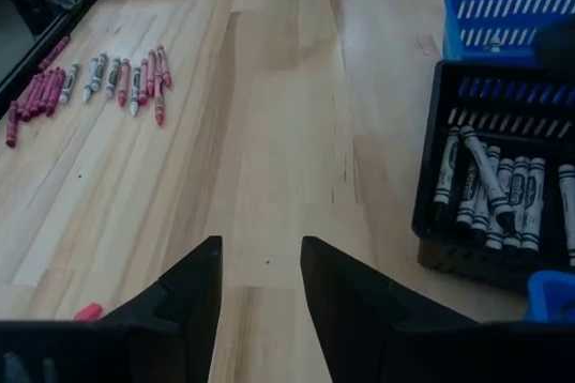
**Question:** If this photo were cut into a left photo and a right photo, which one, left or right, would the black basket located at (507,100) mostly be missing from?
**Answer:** left

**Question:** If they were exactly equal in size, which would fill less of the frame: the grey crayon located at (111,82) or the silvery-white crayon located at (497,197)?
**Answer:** the grey crayon

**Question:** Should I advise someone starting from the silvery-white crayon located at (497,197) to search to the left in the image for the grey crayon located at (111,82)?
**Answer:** yes

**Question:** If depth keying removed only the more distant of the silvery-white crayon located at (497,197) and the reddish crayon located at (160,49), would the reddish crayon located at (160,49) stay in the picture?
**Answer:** no

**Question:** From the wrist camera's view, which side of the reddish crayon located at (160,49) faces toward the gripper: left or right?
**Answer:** right

